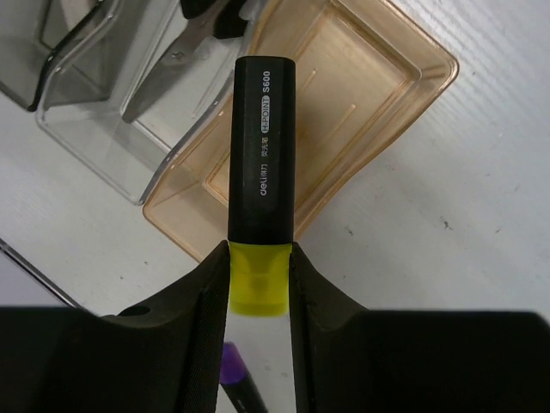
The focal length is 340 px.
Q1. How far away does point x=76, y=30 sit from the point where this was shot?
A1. I'd estimate 18.1 cm.

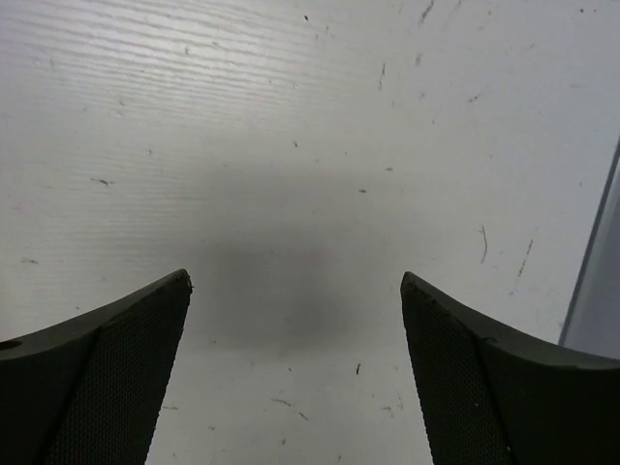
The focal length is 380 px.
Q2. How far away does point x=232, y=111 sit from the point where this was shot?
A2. I'd estimate 21.3 cm.

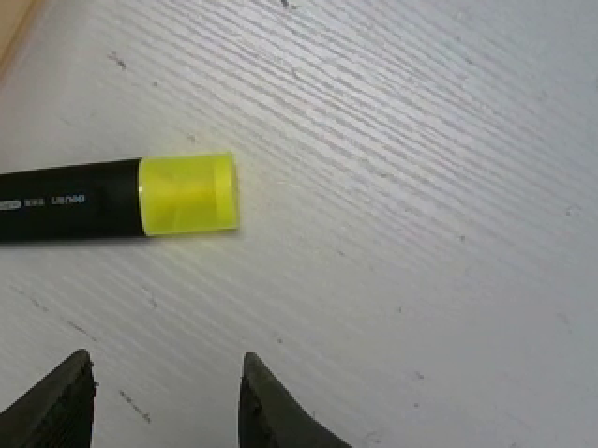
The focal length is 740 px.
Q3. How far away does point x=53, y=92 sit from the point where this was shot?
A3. I'd estimate 26.6 cm.

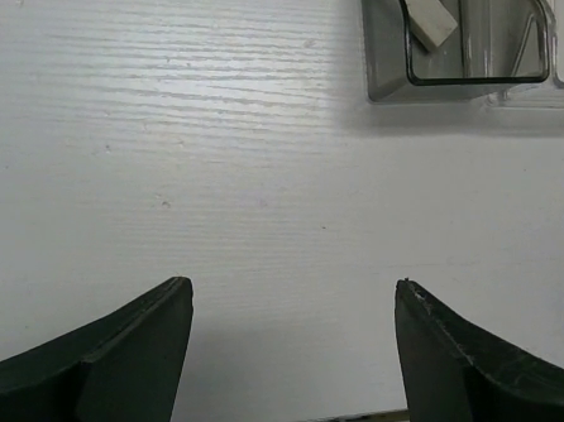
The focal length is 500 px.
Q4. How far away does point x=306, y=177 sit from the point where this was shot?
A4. I'd estimate 29.3 cm.

